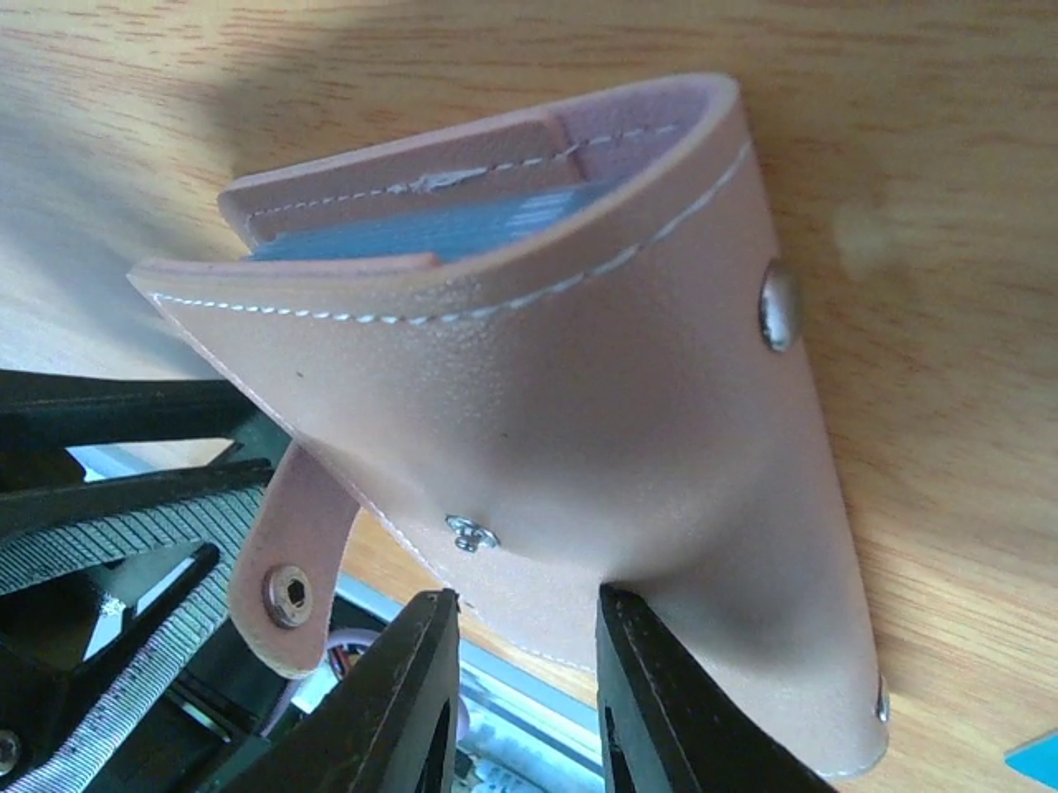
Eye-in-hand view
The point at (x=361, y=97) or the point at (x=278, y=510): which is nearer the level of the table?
the point at (x=361, y=97)

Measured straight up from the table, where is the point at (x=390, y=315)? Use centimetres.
1.9 centimetres

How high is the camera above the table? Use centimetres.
4.5 centimetres

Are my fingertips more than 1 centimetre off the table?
yes

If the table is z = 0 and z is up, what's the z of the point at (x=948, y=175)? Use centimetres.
0.0 centimetres

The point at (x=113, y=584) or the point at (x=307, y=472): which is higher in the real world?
the point at (x=113, y=584)

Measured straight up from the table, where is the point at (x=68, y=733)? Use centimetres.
7.1 centimetres

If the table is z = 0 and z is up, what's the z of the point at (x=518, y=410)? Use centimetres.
1.7 centimetres

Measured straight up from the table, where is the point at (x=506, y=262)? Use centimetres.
1.6 centimetres

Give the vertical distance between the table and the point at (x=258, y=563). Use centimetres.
3.5 centimetres

